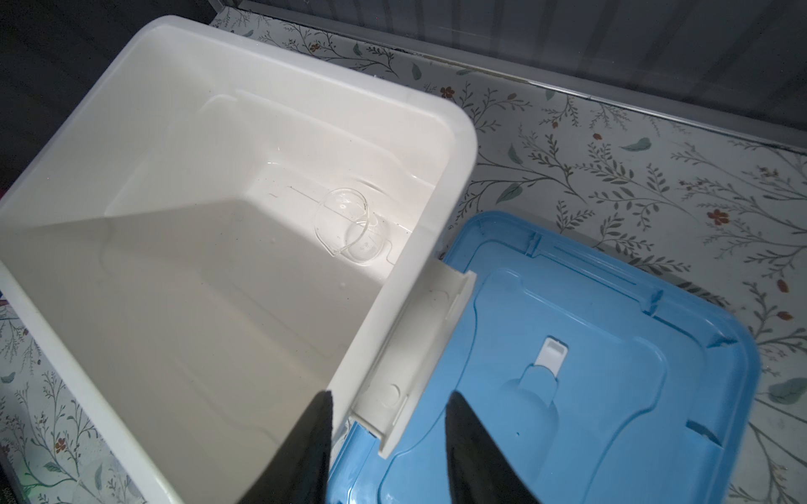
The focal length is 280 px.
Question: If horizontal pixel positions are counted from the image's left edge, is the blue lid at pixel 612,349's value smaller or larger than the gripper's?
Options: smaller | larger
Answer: larger

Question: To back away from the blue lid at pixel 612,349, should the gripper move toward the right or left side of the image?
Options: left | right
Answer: left

